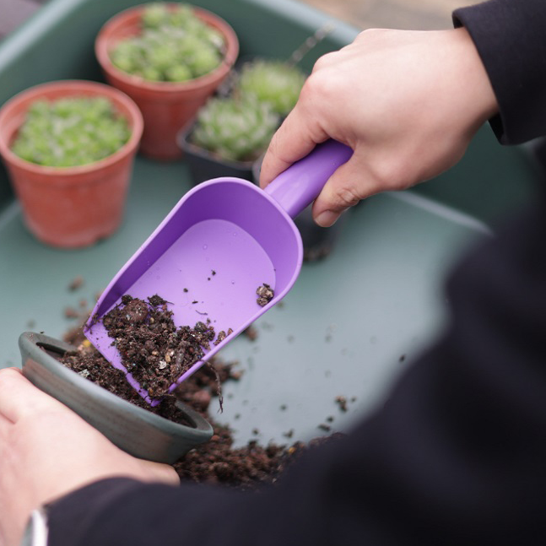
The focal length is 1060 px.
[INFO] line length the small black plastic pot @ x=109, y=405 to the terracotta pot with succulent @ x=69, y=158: 22.1 cm.
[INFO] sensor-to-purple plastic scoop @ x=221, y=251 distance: 51.0 cm.
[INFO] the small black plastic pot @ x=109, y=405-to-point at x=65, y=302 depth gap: 19.2 cm.
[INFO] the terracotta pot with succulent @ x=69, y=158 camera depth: 61.7 cm.
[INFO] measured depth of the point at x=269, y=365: 60.2 cm.
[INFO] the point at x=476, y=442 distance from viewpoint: 33.8 cm.
